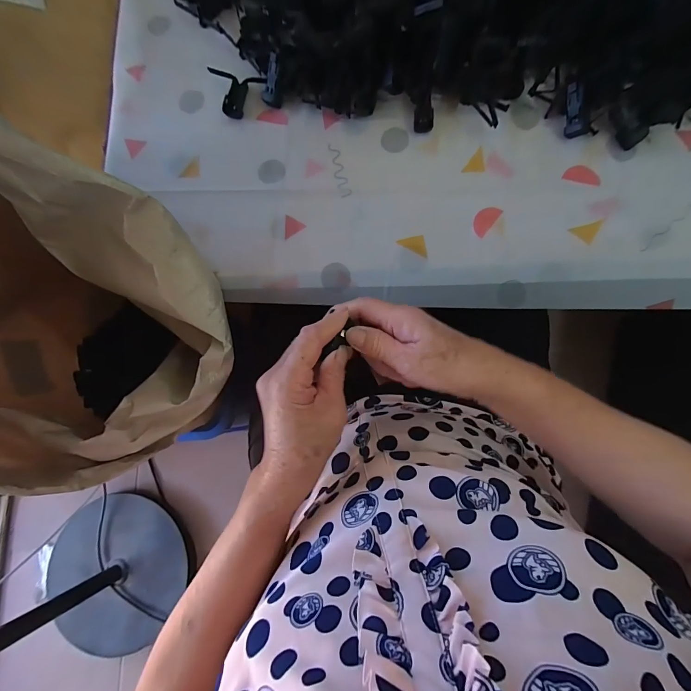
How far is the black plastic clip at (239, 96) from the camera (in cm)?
41.4
